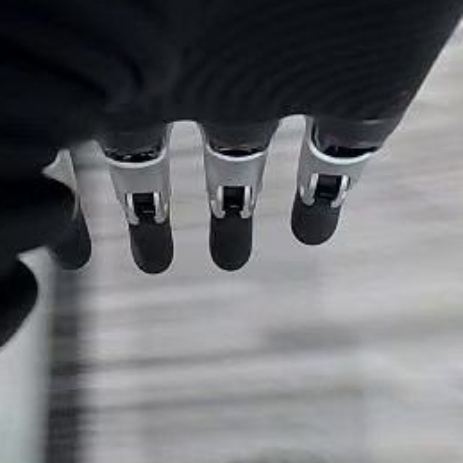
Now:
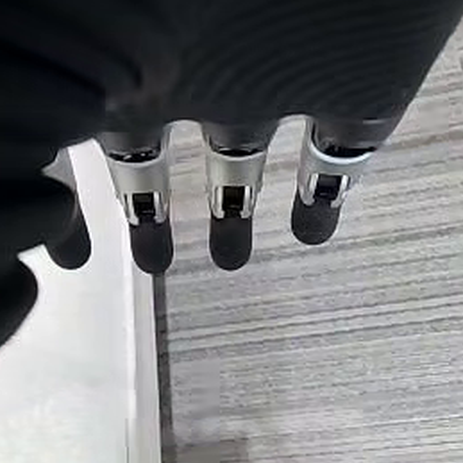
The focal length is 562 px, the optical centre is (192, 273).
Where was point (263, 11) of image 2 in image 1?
on the gripper
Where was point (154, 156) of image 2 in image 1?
on the gripper
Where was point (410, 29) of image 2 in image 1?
on the gripper
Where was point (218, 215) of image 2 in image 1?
on the gripper
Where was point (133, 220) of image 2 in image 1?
on the gripper
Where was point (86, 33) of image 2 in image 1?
on the gripper
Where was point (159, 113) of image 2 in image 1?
on the gripper
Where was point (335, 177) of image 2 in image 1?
on the gripper
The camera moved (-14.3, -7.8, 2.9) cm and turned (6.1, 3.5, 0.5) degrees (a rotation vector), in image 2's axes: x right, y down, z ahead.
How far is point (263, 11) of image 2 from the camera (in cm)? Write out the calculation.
Match in image 1: it moves with the camera, so can't triangulate
Depth ≈ 6.9 cm
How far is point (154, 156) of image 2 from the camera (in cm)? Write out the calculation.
Match in image 1: it moves with the camera, so can't triangulate
Depth ≈ 14.6 cm
